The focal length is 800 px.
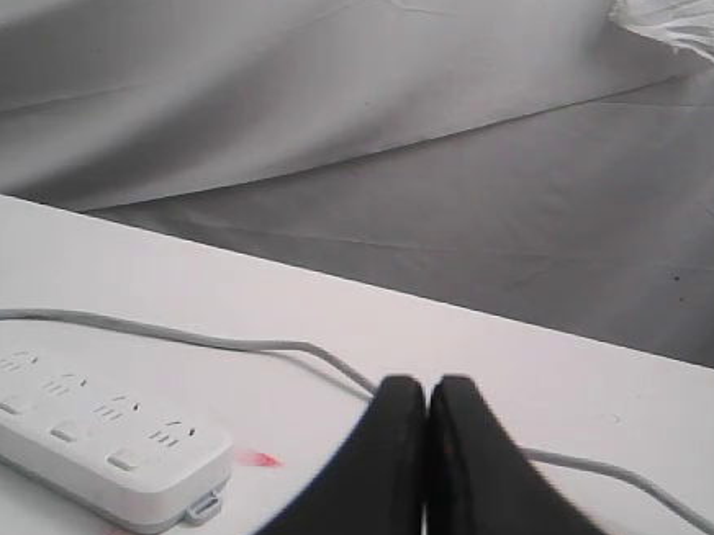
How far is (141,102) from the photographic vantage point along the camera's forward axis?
4.484 ft

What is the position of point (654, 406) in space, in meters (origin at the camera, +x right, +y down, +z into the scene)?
(0.225, 0.106, 0.601)

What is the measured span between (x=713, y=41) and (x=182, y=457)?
3.254 ft

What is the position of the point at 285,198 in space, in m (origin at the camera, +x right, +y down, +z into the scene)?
(-0.120, -0.117, 1.373)

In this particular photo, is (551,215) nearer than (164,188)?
Yes

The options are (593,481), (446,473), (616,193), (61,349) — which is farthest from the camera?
(616,193)

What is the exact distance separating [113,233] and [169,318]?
200 millimetres

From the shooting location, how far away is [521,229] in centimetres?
129.2

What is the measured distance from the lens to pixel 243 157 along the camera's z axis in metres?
1.366

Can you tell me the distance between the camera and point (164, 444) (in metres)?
0.450

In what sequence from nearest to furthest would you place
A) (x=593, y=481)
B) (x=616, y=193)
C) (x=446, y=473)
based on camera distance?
(x=446, y=473) → (x=593, y=481) → (x=616, y=193)

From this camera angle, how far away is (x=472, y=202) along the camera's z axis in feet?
4.251

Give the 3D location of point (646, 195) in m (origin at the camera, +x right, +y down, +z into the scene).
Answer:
(0.454, -0.113, 1.239)

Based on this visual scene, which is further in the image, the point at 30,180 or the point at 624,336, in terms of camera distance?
the point at 30,180

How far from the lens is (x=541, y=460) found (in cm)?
51.4

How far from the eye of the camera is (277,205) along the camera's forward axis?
138.1cm

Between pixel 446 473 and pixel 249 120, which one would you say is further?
pixel 249 120

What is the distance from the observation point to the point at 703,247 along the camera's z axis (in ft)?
4.092

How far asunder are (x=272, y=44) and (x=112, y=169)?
36.5cm

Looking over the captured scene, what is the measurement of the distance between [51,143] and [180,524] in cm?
113.6

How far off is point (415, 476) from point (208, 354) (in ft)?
1.745

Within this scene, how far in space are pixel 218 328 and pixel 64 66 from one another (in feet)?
2.953

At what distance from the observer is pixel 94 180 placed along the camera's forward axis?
4.712 ft
